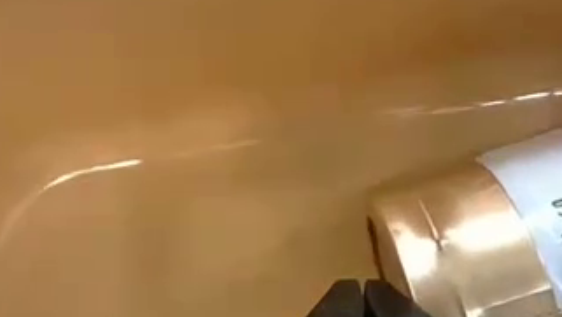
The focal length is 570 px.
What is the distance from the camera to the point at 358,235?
0.14m

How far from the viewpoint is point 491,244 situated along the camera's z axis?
0.10 meters

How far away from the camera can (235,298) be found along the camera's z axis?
5.68 inches

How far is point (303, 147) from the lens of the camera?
147 mm

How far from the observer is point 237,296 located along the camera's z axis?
5.68 inches

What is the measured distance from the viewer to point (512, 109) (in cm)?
14.3

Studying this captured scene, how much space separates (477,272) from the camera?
97 mm

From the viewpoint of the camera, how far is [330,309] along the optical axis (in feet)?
0.29
